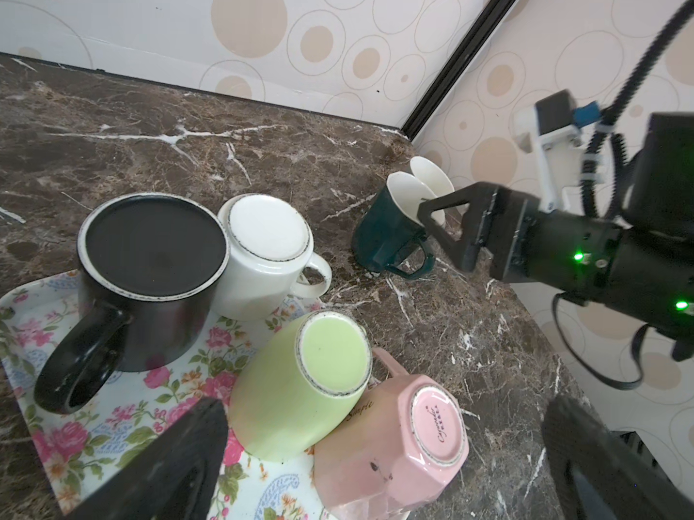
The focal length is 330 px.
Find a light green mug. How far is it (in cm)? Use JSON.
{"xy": [305, 383], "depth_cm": 19.9}
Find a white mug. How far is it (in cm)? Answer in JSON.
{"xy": [269, 257], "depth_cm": 25.8}
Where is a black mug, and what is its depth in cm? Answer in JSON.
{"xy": [149, 282], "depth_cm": 18.7}
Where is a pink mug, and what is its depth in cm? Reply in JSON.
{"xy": [390, 444], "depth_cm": 20.7}
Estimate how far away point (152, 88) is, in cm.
41.2
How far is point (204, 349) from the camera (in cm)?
27.1
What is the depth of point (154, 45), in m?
0.425
